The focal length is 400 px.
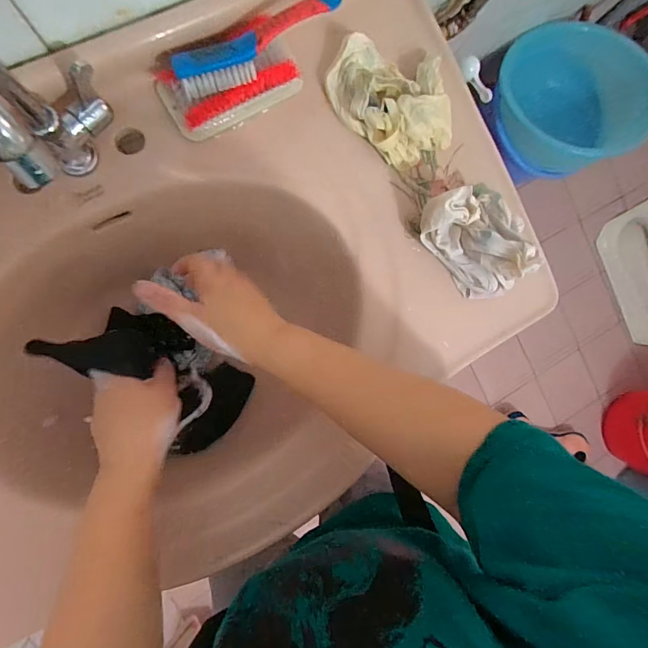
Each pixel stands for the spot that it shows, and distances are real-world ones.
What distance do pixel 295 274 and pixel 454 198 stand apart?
18.4cm

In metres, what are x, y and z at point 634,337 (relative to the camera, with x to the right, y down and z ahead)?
(1.083, 0.048, 1.390)

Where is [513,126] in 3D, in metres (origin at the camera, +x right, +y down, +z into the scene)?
(0.463, -0.482, 0.973)

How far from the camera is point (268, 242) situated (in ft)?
1.459

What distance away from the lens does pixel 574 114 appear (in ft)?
3.017

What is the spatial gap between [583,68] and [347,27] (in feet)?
2.543

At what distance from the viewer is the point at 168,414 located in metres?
0.338

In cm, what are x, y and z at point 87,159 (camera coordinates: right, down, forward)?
(-21.9, -15.2, 36.9)

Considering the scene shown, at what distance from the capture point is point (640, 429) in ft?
3.886

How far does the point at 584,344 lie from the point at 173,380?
1.338 m

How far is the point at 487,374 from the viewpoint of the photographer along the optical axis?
1.273 meters

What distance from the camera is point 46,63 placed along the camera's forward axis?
0.327 meters

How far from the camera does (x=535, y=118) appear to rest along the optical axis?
96.5cm

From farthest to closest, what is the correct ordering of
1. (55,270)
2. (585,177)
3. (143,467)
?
1. (585,177)
2. (55,270)
3. (143,467)

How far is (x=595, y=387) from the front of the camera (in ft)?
4.253

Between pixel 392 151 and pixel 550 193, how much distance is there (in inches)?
43.92

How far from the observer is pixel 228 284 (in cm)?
36.3

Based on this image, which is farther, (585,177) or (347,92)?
(585,177)

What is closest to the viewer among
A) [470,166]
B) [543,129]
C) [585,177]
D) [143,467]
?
[143,467]

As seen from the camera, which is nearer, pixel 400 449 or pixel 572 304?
pixel 400 449

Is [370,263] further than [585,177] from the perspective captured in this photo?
No

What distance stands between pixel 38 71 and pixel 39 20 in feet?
0.116

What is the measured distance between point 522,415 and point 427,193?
1029 millimetres
